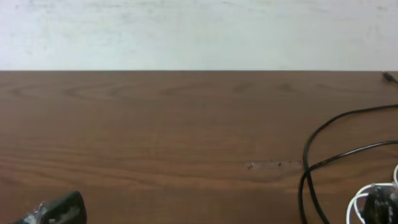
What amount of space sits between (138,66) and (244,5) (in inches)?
10.37

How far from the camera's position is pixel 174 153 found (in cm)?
38.0

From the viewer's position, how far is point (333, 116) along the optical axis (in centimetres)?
43.5

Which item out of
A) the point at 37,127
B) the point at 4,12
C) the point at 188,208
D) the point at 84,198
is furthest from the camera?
the point at 4,12

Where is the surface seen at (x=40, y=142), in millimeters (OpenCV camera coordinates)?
(-231, 45, 420)

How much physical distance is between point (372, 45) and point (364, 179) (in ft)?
1.192

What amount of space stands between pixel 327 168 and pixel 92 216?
0.279 m

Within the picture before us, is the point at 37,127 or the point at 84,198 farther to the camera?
the point at 37,127

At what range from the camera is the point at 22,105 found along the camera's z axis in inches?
20.60

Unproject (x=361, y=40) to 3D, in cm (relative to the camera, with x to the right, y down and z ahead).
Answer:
(33.6, -14.7, 55.2)

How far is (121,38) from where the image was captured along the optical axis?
1.992 feet

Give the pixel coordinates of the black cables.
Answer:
(306, 152)

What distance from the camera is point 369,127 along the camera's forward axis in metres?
0.404

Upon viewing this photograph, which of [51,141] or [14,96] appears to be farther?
[14,96]

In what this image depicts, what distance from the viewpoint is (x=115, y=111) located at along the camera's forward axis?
0.489 meters

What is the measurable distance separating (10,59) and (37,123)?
0.960 feet

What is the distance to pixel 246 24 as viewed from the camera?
0.562 meters

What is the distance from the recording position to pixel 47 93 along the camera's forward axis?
564 millimetres
